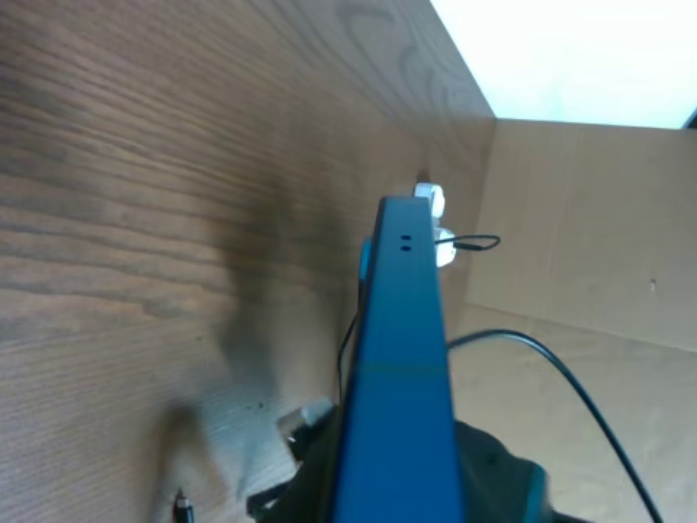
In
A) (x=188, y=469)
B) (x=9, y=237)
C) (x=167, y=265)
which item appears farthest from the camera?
(x=188, y=469)

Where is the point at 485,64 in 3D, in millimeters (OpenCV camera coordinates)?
(219, -313, 731)

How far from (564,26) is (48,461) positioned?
2.130 ft

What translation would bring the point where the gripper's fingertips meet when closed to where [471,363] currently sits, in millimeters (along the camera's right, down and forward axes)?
(260, 189, 912)

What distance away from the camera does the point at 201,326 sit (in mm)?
317

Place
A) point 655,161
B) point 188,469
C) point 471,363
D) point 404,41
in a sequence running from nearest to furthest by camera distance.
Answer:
point 188,469, point 404,41, point 655,161, point 471,363

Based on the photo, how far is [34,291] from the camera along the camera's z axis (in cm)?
21.9

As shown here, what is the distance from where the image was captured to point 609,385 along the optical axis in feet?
2.895

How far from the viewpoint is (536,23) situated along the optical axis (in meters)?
0.566

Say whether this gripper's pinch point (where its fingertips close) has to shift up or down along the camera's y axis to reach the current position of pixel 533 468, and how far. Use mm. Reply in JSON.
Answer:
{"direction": "down", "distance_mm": 68}

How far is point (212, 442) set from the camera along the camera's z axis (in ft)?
1.150

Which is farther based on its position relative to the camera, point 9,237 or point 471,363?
point 471,363

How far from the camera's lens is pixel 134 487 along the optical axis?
291 millimetres

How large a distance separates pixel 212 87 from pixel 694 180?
2.934ft

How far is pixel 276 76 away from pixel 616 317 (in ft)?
2.711

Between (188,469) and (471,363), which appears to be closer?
(188,469)

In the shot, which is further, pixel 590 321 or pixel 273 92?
pixel 590 321

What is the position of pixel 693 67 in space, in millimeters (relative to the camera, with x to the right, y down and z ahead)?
(465, -262, 592)

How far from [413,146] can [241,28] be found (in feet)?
1.093

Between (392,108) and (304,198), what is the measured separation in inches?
7.49

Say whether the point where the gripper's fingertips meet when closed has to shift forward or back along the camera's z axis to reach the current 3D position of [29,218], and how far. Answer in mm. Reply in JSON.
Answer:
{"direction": "forward", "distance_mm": 117}

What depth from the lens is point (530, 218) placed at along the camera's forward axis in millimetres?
959

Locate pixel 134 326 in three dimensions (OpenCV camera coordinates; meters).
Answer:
(-0.117, 0.036, 0.271)

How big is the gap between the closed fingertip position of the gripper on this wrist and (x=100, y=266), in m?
0.202

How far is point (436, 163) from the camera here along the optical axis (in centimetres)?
69.5

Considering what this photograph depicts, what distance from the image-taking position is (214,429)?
1.146 ft

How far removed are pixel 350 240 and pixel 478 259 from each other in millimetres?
588
